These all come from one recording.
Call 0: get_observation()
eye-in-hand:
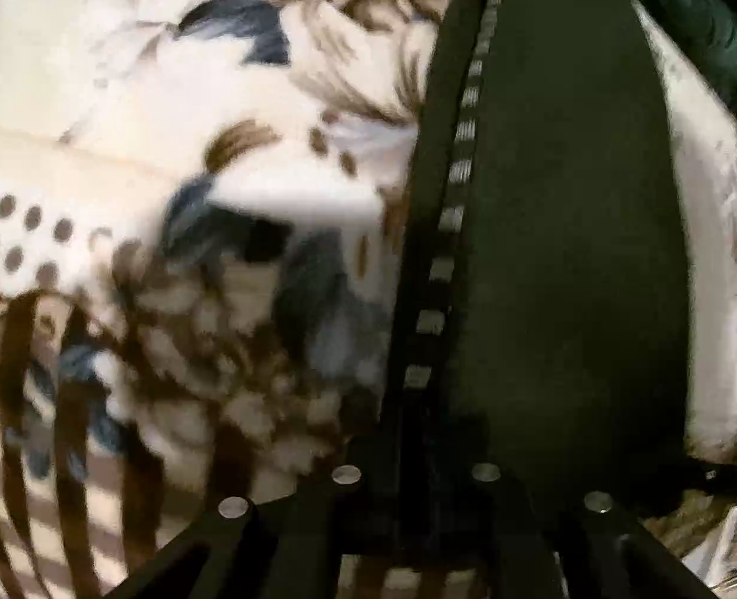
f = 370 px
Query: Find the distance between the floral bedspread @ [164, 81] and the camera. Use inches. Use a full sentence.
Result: Looking through the camera, the floral bedspread @ [164, 81] is about 4.4 inches away.
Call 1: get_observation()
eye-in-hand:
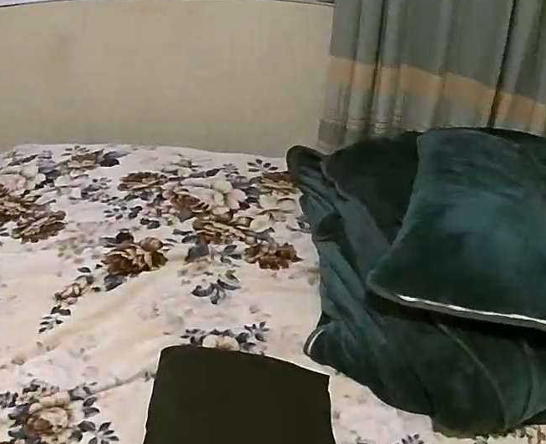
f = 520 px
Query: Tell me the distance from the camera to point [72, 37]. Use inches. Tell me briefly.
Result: The image puts point [72, 37] at a depth of 51.7 inches.
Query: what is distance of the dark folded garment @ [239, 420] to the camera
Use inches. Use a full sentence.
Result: The dark folded garment @ [239, 420] has a depth from the camera of 25.2 inches.
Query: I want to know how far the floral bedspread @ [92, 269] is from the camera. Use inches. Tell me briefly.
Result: The scene depth at the floral bedspread @ [92, 269] is 34.4 inches.
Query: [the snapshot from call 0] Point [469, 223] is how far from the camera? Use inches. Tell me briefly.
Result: Point [469, 223] is at a depth of 5.5 inches.
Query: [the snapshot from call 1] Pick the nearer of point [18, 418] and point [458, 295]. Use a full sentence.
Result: For point [18, 418] versus point [458, 295], closer to the camera is point [18, 418].
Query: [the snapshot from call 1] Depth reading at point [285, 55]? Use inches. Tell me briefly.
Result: From the lens, point [285, 55] is about 53.0 inches away.
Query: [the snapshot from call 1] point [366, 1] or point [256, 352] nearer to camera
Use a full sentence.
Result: Between point [366, 1] and point [256, 352], the one more in the foreground is point [256, 352].
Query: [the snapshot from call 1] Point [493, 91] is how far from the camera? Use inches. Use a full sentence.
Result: The estimated depth of point [493, 91] from the camera is 51.3 inches.
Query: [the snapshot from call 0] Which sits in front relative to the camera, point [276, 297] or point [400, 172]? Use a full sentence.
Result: Between point [400, 172] and point [276, 297], the nearer to the camera turns out to be point [276, 297].
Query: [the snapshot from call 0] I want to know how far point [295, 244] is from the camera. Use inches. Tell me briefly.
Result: The range from the camera to point [295, 244] is 4.9 inches.
